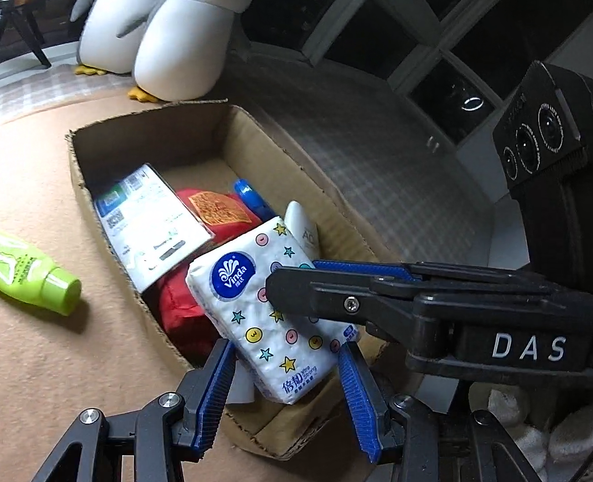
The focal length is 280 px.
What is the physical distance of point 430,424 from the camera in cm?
5.9

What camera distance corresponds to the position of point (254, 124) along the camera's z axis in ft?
0.85

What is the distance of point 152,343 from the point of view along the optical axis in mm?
161

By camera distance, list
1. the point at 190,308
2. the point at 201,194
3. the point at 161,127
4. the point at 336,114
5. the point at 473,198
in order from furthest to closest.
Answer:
the point at 473,198 > the point at 336,114 > the point at 161,127 > the point at 201,194 > the point at 190,308

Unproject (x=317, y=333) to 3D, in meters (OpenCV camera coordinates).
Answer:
(0.010, 0.041, 0.120)

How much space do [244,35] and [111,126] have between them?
0.23 meters

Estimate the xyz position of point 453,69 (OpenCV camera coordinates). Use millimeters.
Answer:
(784, -889, 1056)

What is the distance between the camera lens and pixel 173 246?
159mm

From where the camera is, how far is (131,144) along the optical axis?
0.670ft

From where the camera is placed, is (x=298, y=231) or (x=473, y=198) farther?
(x=473, y=198)

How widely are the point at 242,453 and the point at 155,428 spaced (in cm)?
13.2

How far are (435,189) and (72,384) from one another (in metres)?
0.76

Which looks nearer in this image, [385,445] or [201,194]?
[385,445]

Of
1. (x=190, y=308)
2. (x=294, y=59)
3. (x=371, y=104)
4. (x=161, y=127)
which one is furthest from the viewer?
(x=371, y=104)

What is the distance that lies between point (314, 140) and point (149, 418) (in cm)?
44.1

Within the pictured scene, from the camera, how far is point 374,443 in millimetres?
60

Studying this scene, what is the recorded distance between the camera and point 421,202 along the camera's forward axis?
0.54m

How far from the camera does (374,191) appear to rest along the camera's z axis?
44.3 centimetres

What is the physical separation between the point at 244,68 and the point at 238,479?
642 millimetres

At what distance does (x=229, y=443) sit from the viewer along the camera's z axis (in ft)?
0.49

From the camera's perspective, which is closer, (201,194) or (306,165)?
(201,194)

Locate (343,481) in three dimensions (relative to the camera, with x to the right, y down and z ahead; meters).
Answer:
(0.041, 0.194, 0.164)

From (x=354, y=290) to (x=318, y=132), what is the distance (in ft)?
1.42
